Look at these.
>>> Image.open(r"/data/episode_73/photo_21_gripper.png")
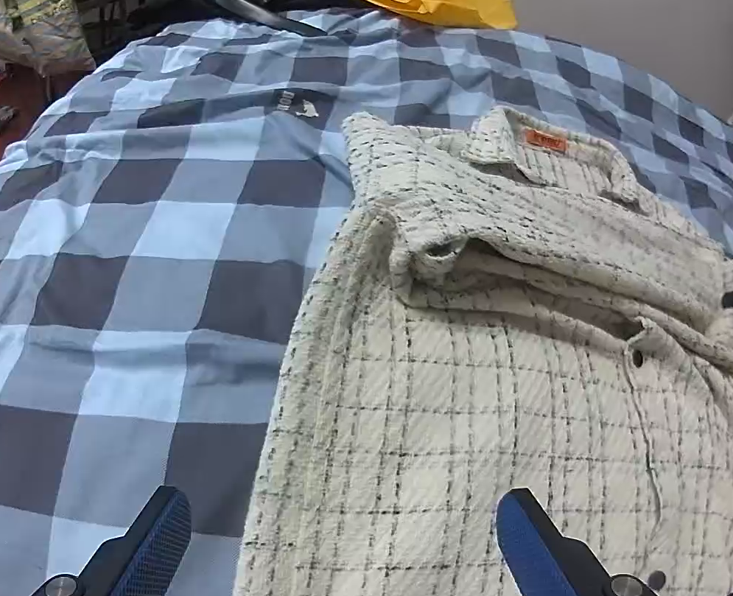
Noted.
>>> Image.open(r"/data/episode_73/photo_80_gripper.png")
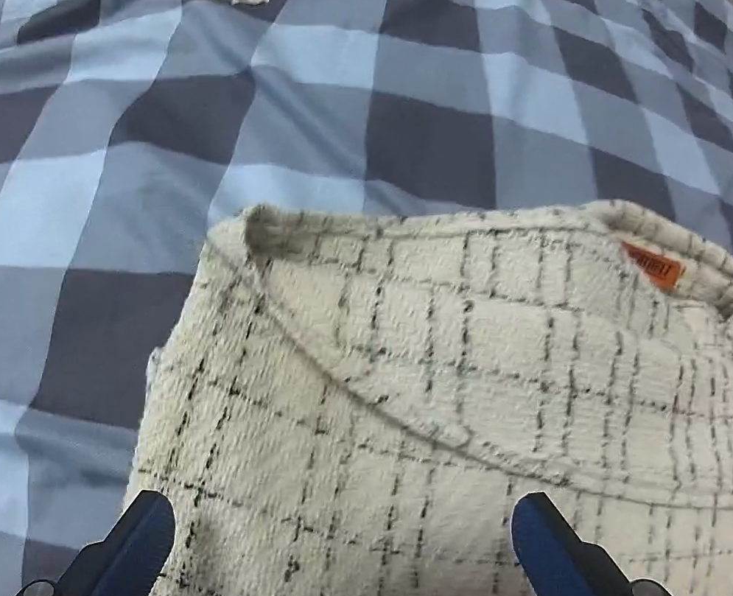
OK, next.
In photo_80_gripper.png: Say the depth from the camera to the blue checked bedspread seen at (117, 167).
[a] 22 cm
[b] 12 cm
a
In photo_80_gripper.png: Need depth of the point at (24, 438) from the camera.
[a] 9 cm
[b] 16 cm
b
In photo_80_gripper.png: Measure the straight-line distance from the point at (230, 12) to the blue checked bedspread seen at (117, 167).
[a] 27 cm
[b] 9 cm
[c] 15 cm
c
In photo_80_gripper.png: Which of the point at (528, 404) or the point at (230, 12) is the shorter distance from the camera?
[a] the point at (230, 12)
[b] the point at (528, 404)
b
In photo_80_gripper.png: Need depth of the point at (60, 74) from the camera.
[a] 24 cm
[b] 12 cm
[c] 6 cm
a
